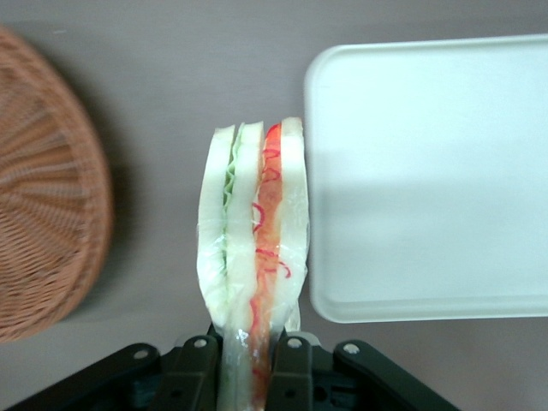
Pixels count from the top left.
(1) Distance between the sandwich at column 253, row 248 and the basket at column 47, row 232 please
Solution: approx. 28.6cm
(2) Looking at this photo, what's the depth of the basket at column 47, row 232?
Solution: approx. 32.3cm
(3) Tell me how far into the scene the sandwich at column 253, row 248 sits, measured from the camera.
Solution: approx. 13.4cm
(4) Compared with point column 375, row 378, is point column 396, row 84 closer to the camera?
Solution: no
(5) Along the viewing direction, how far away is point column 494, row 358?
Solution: approx. 36.2cm
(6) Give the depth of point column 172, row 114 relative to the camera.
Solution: approx. 30.9cm
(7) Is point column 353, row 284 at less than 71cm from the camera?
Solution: yes
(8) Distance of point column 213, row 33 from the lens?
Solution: approx. 29.3cm
